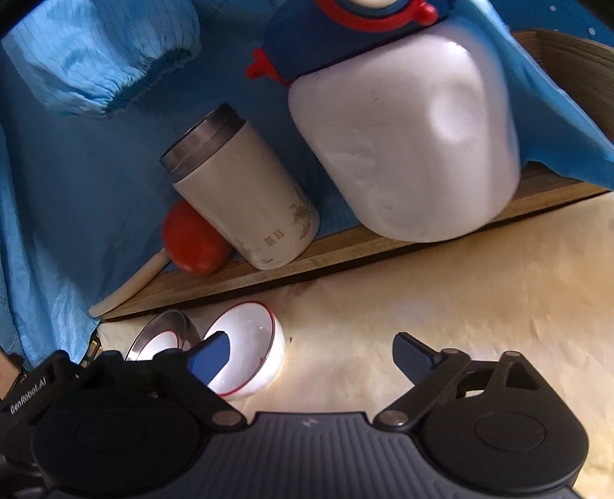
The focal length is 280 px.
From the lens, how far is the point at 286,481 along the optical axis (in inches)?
1.48

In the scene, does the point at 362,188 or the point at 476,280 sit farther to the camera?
the point at 476,280

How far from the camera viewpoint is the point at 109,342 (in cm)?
41.5

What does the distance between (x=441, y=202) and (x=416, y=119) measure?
0.041 metres

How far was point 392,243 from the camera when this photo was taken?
6.51 inches

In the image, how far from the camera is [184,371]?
74 mm

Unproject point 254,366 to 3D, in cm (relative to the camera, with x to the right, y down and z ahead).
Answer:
(-4.8, 8.8, 23.2)

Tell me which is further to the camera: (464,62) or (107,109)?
(107,109)

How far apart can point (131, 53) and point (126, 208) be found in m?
0.235

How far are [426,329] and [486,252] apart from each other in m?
0.063

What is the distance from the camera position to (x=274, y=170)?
0.546 ft

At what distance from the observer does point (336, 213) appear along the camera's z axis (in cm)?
19.5

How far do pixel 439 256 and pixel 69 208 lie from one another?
0.441m

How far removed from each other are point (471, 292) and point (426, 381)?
0.354ft

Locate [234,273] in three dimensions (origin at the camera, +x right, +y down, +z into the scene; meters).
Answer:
(-0.062, 0.007, 0.227)

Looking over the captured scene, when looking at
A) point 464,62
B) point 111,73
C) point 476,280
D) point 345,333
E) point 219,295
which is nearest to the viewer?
point 464,62

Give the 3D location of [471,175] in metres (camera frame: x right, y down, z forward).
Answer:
(0.067, -0.037, 0.099)

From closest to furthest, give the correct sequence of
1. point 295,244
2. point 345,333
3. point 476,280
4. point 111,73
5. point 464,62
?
point 464,62 → point 111,73 → point 476,280 → point 295,244 → point 345,333

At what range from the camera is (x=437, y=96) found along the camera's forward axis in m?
0.078

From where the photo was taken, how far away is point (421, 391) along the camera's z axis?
0.214ft

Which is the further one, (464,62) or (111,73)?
(111,73)

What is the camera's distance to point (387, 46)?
7.2 cm

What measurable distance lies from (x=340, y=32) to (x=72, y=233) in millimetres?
437
